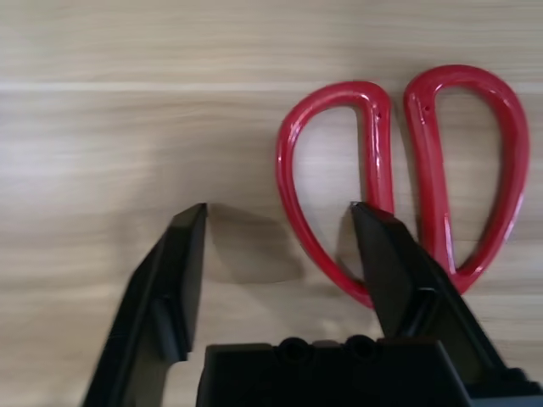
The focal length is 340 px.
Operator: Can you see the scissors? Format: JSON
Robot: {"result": true}
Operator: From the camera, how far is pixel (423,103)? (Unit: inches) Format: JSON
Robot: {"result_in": 5.2}
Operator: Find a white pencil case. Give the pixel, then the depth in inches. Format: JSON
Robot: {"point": null, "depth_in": null}
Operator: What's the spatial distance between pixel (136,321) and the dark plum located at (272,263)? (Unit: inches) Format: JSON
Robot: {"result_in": null}
